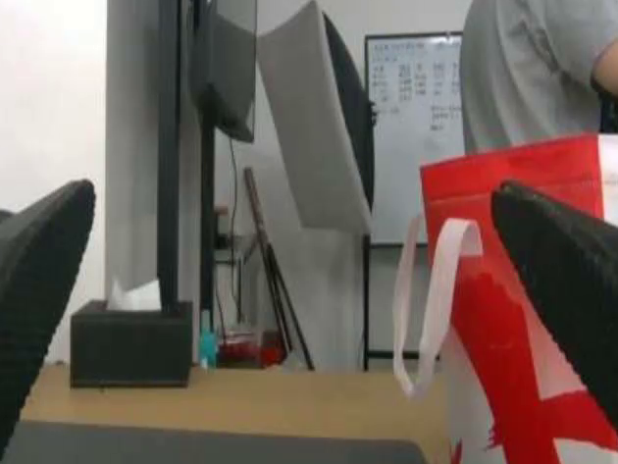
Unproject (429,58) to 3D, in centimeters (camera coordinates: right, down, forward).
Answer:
(67.5, -73.9, 275.1)

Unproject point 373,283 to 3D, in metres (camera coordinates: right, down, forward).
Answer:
(0.411, 0.249, 3.195)

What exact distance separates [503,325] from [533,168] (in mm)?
92

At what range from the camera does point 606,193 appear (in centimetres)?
34.7

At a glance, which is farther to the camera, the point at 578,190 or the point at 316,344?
the point at 316,344

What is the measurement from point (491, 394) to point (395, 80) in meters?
2.484

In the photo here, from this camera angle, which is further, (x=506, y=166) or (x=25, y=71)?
(x=25, y=71)

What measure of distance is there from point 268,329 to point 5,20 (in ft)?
8.624

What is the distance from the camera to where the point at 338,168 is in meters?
1.877

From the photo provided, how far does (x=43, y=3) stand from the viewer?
86.0 centimetres

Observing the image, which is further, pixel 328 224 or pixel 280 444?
pixel 328 224

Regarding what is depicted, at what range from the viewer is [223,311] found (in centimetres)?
208.8

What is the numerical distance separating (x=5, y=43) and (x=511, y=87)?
109.9cm

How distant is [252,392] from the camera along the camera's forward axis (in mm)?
826

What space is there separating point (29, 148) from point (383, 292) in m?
2.586

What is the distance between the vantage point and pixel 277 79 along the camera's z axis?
198.1 cm

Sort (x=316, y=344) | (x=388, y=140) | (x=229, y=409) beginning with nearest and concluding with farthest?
1. (x=229, y=409)
2. (x=388, y=140)
3. (x=316, y=344)

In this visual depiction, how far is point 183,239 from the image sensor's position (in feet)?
4.889

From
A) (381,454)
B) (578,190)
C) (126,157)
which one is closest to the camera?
(578,190)

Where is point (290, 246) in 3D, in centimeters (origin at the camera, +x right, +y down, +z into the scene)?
(-12.8, 7.3, 332.0)

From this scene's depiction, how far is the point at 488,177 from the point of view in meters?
0.391

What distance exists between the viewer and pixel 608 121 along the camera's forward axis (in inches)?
44.87

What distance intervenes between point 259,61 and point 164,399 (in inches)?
57.87
